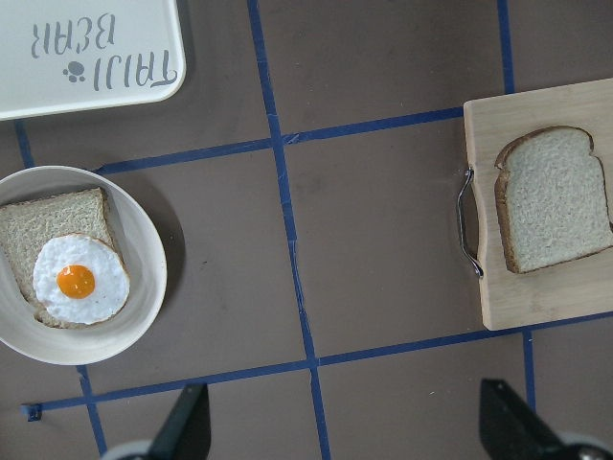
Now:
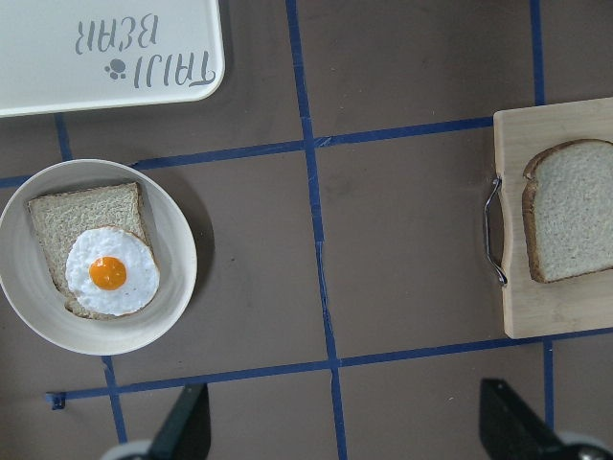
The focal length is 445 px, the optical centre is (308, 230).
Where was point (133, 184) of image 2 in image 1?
[97, 189]
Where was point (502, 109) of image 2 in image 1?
[471, 99]
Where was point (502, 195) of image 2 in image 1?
[475, 186]
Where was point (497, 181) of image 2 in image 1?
[469, 172]
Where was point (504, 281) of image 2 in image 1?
[480, 273]
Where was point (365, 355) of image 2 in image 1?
[343, 353]
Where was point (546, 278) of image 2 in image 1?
[521, 268]
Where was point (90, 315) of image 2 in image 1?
[61, 325]
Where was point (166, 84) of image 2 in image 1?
[127, 86]
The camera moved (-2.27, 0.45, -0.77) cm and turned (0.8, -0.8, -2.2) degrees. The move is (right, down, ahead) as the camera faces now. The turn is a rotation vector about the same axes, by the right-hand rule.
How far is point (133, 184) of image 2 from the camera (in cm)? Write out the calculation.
Match in image 1: (97, 189)
Lens distortion: small
With the camera's turn undone = (97, 189) rotated by (-0.8, 0.8, 2.2) degrees = (106, 188)
Disparity in x = 106 - 133 = -27 px
Pixels from centre = 106 - 308 = -202 px
Depth = (focal length × move right - pixels from centre × move ahead) / disparity = (445 × (-2.27) - (-202) × (-0.77)) / (-27) = (-1010.15 - 155.54) / (-27) = -1165.69 / (-27) = 43.2 cm
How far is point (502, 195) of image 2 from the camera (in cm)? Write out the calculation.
Match in image 1: (475, 186)
Lens distortion: small
With the camera's turn undone = (475, 186) rotated by (-0.8, 0.8, 2.2) degrees = (483, 199)
Disparity in x = 483 - 502 = -19 px
Pixels from centre = 483 - 308 = 175 px
Depth = (focal length × move right - pixels from centre × move ahead) / disparity = (445 × (-2.27) - 175 × (-0.77)) / (-19) = (-1010.15 - (-134.75)) / (-19) = -875.4 / (-19) = 46.1 cm
